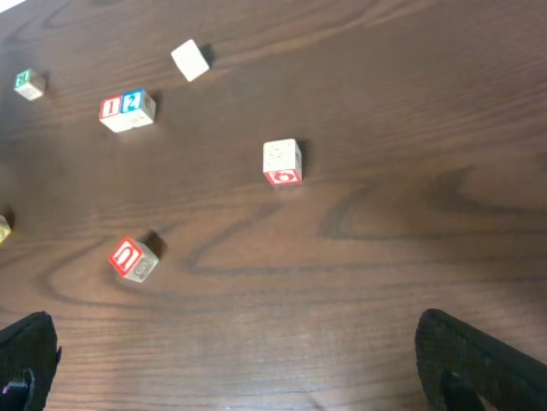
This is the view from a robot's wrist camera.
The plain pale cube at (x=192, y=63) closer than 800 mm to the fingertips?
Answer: yes
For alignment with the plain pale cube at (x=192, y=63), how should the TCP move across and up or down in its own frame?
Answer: left 48 mm, up 41 mm
